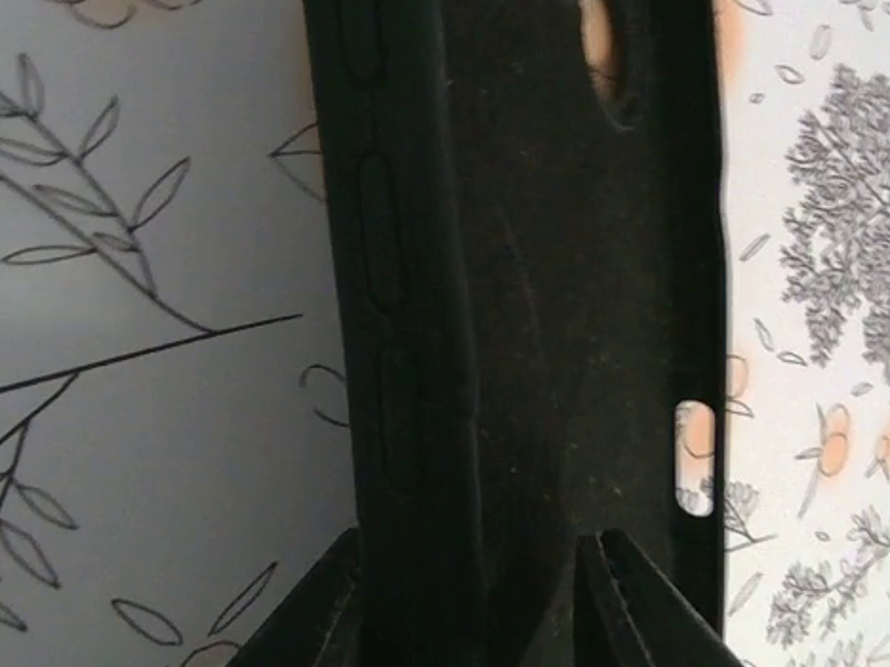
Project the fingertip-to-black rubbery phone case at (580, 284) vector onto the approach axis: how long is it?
approx. 3.1 cm
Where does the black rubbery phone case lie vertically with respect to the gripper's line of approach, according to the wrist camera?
2.2 cm up
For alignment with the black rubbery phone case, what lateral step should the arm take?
1.2 cm to the right
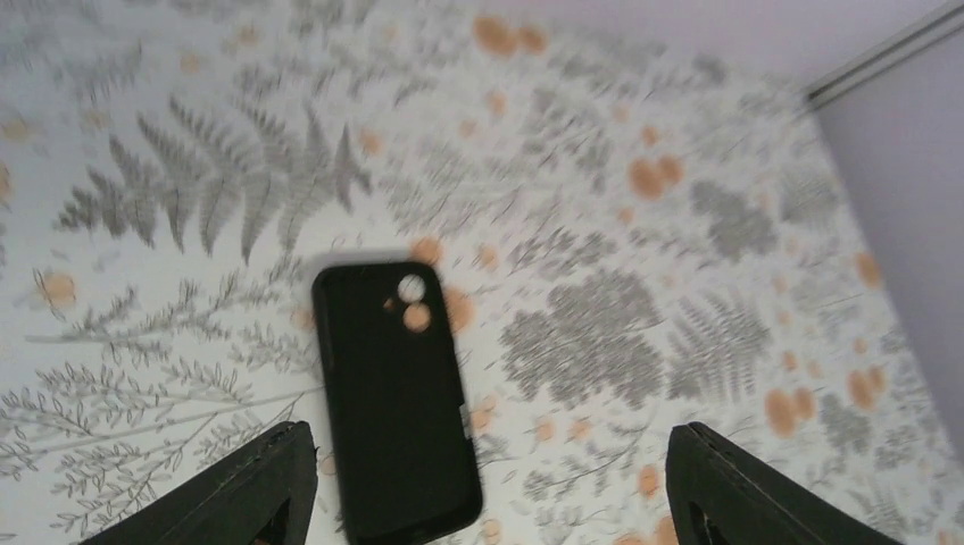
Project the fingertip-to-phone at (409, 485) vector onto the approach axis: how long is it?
approx. 11.6 cm
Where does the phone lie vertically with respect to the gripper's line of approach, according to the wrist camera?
14.2 cm down
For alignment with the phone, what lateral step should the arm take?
4.3 cm to the left
